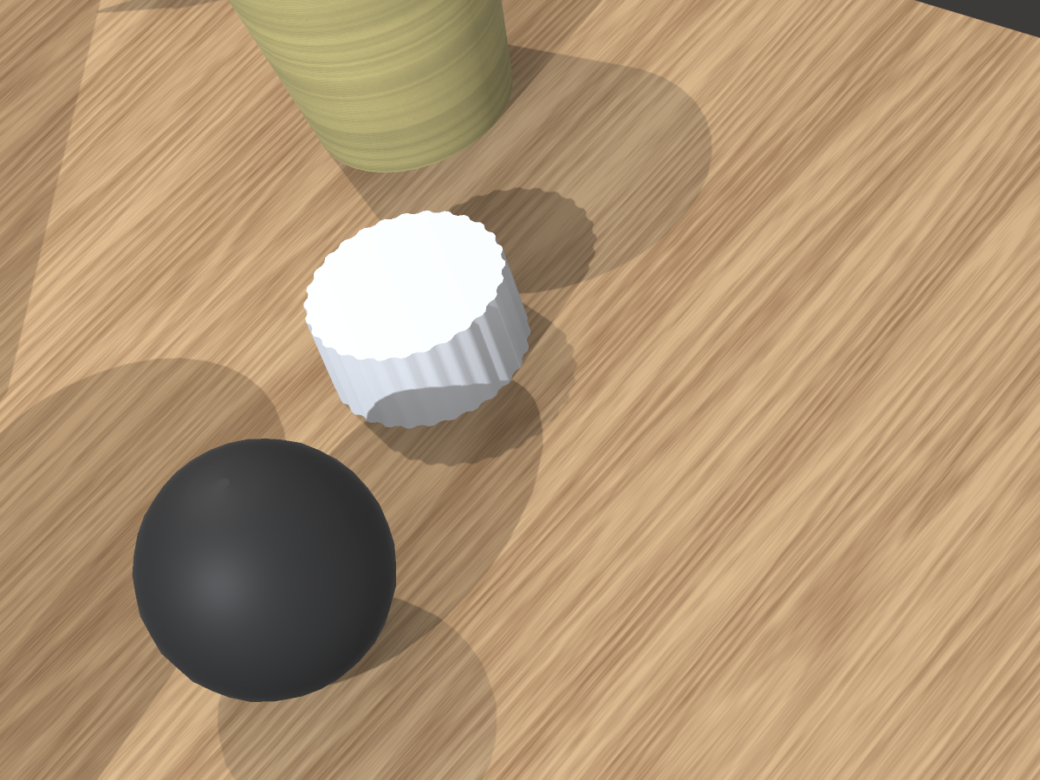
34 cm — is point (x=653, y=68) closer than that to the camera? Write 1 for yes and 0 for no. -> 0
How far is the cap near (x=418, y=319) located from point (x=324, y=596)? In cm, please. Number only. -> 9.6
Distance of point (x=878, y=347) relative to the ball near (x=264, y=569)? In cm, please. Number only. -> 15.7
